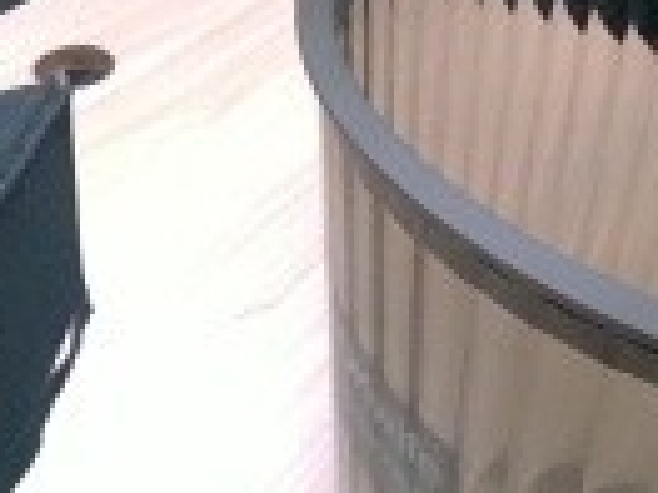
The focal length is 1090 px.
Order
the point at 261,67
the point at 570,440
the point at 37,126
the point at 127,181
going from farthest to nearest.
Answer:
the point at 261,67, the point at 127,181, the point at 570,440, the point at 37,126

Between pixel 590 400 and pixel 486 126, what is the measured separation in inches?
5.55

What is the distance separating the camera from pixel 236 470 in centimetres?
44.3

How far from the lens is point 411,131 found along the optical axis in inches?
11.16

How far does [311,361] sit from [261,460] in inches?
2.21

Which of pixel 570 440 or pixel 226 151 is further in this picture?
pixel 226 151

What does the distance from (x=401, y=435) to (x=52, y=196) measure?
0.440ft

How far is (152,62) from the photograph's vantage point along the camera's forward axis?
0.664 m

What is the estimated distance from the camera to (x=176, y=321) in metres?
0.503

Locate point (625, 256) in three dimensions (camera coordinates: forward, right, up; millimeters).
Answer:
(320, 86, -2)

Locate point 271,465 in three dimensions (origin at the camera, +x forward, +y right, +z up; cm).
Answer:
(44.7, -2.3, -8.6)

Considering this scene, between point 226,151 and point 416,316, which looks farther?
point 226,151

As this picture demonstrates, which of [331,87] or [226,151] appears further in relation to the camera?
[226,151]

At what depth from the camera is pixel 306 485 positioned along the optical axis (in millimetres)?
439

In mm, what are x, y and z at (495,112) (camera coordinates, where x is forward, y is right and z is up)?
(298, 46, 37)

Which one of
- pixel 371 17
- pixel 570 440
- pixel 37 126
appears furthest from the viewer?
pixel 371 17

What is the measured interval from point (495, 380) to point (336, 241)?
0.155ft

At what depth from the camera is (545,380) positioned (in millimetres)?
173

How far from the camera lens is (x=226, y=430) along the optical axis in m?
0.458

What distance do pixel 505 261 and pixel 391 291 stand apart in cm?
4.1

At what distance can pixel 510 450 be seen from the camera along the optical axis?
0.189 metres

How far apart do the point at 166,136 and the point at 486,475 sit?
1.442ft

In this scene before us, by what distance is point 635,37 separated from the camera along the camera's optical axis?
0.288 metres
